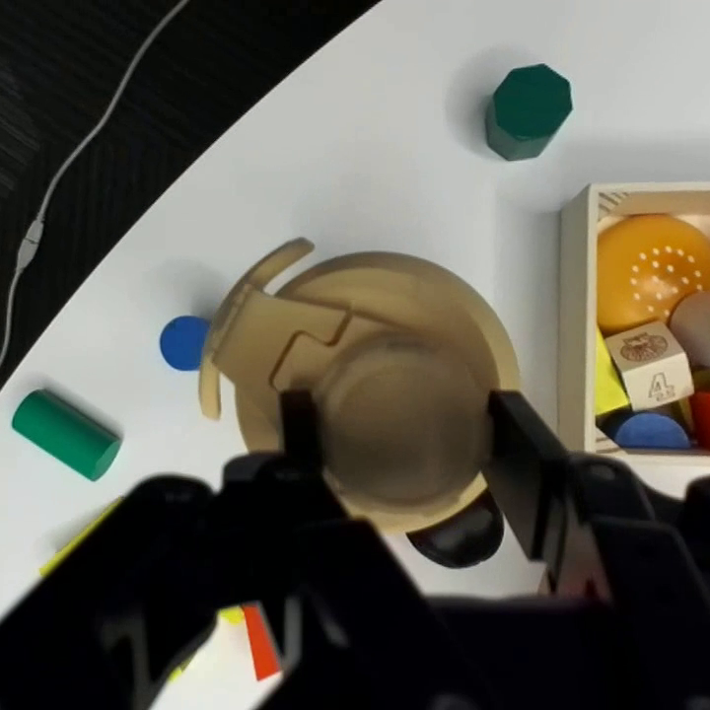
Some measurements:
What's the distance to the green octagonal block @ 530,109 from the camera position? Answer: 0.363 m
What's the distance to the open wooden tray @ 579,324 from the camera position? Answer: 0.347 m
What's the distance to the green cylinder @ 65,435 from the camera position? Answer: 0.411 m
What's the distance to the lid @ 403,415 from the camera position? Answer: 0.159 m
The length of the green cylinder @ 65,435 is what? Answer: 0.064 m
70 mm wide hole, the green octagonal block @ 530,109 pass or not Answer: yes
